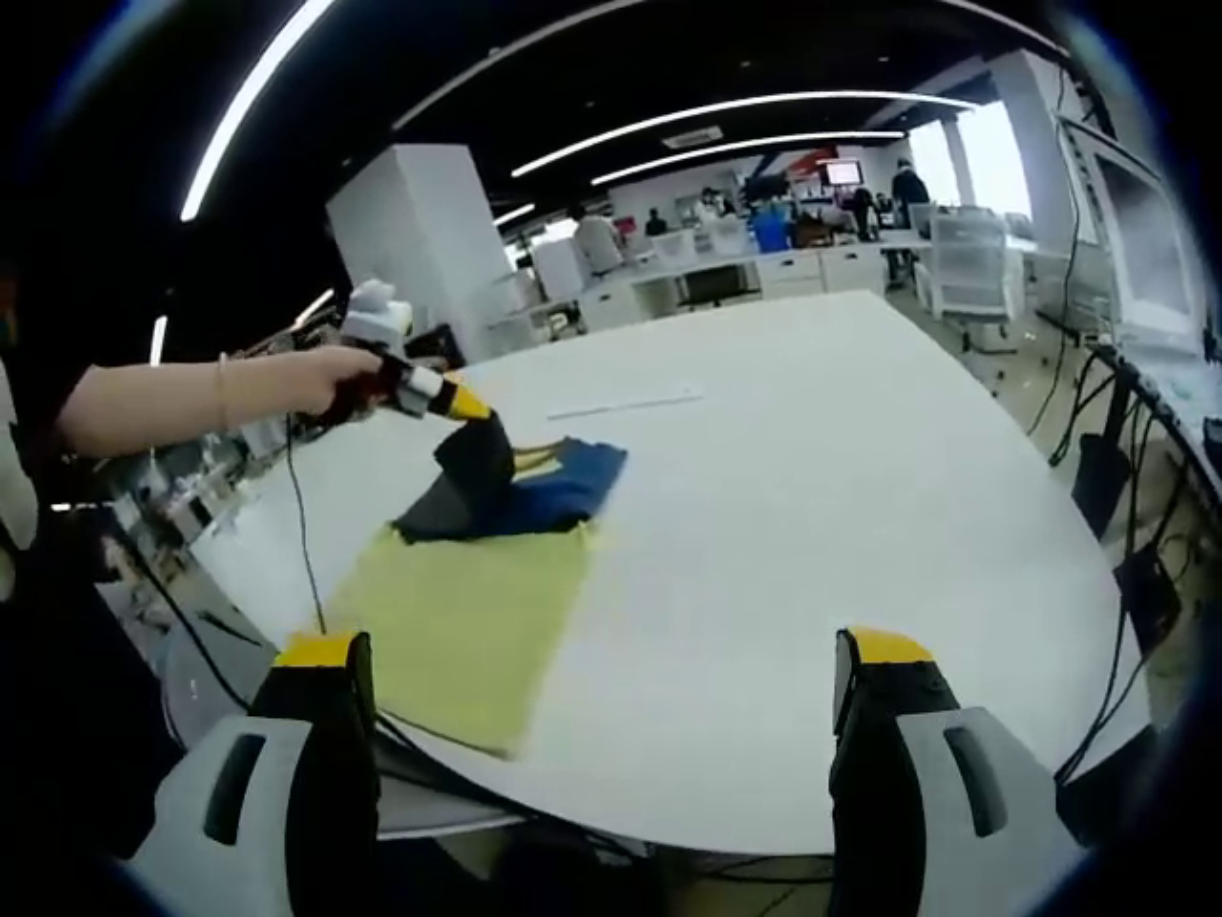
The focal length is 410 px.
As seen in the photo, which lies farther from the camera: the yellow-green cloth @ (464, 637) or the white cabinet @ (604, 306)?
the white cabinet
